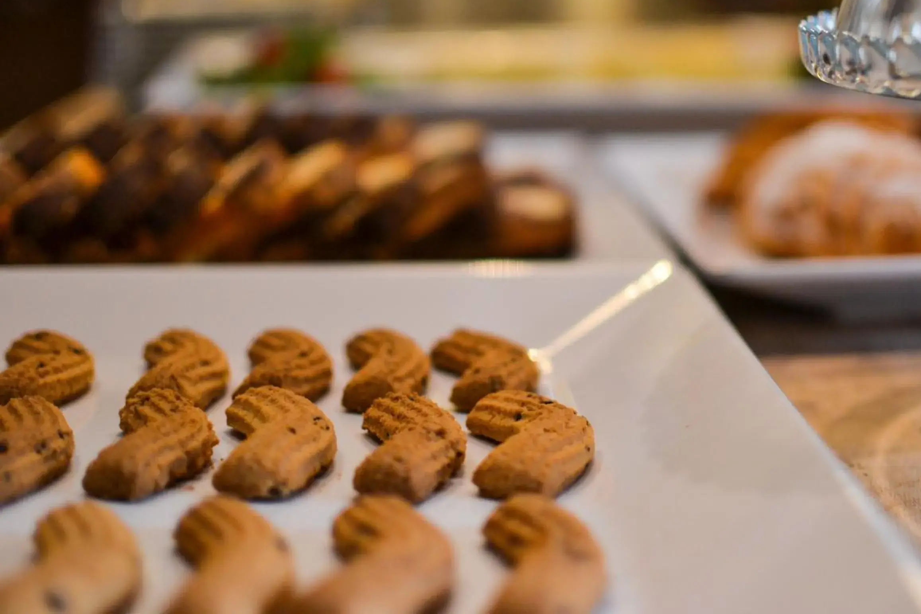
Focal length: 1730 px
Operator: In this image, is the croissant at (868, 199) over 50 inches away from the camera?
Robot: no
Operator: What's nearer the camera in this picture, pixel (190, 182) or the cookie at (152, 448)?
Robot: the cookie at (152, 448)
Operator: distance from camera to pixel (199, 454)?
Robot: 20.9 inches
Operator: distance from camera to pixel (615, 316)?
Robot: 25.3 inches
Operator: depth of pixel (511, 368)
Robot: 23.1 inches
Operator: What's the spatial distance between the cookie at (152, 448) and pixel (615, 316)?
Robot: 7.4 inches
